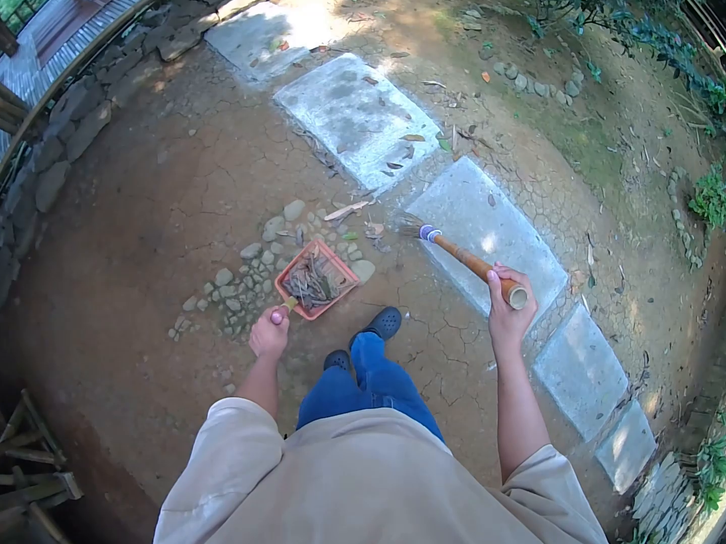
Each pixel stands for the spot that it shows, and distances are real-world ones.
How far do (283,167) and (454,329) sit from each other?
1.137 metres

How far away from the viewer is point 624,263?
155.0 cm

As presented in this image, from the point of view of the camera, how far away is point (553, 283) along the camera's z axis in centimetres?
145.9

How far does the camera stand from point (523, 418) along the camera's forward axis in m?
0.370

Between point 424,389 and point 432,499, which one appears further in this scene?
point 424,389

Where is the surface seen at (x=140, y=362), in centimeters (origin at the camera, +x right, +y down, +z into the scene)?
(-116.6, 48.1, 127.5)

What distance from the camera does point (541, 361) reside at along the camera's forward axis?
1.407 metres

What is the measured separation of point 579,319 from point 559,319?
6.01 inches

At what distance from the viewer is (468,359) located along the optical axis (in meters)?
1.406

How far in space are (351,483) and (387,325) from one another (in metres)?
1.044

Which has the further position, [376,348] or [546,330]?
[546,330]

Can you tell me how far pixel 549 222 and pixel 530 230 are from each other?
199 millimetres

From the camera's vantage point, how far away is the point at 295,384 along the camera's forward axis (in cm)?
136.5

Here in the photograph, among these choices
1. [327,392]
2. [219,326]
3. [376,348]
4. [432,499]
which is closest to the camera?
[432,499]

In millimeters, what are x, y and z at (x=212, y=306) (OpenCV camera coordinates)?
(-706, 163, 1330)

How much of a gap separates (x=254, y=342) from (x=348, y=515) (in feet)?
1.519

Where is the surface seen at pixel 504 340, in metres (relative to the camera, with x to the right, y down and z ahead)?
(0.207, 0.100, 0.413)

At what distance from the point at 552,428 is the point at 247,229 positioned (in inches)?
77.58

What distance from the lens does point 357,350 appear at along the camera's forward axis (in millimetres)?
1171

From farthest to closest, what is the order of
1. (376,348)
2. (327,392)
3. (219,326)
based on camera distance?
(219,326) → (376,348) → (327,392)

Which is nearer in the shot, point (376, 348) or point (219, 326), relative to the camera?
point (376, 348)

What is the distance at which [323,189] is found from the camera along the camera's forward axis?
1440 mm

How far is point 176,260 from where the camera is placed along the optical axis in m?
1.330
